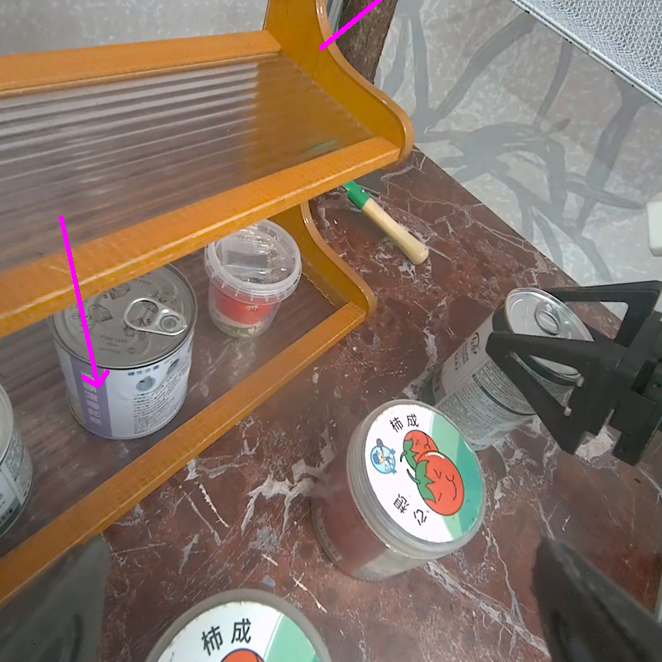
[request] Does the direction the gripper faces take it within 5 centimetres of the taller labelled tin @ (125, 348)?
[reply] No.
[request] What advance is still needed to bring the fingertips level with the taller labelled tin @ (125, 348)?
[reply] 13.3 centimetres.
